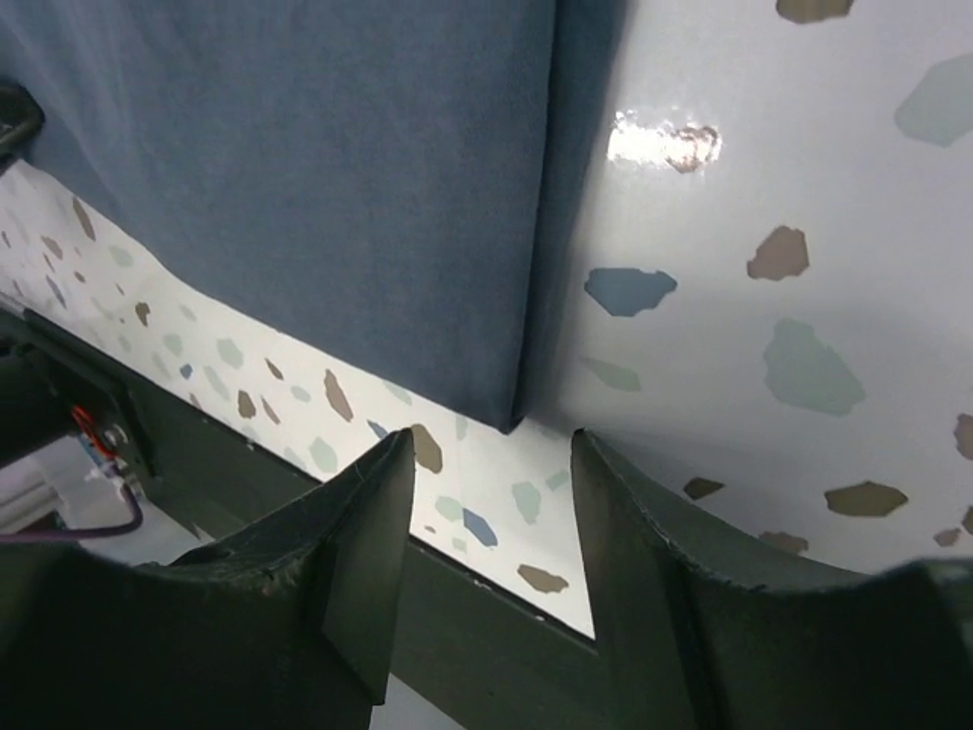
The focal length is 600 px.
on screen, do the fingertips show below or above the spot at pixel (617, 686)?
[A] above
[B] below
A
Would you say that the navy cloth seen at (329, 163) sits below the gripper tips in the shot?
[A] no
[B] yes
A
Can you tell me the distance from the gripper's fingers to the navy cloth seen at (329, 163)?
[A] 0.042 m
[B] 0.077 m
B
